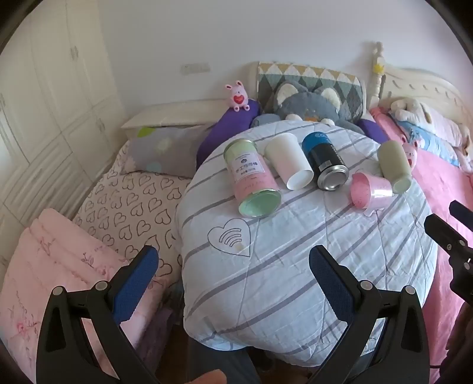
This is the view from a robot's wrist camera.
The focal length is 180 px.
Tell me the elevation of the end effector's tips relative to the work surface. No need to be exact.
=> 12 cm.
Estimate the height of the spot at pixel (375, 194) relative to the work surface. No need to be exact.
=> 5 cm.
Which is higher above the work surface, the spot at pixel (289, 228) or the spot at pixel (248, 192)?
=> The spot at pixel (248, 192).
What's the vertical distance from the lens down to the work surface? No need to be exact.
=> 24 cm.
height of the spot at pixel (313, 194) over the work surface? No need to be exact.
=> 0 cm.
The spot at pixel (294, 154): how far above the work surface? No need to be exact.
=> 5 cm.
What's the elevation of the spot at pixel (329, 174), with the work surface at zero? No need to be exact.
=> 4 cm.
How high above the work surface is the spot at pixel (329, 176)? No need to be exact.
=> 3 cm.
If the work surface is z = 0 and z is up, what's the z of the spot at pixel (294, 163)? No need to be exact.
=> 5 cm.
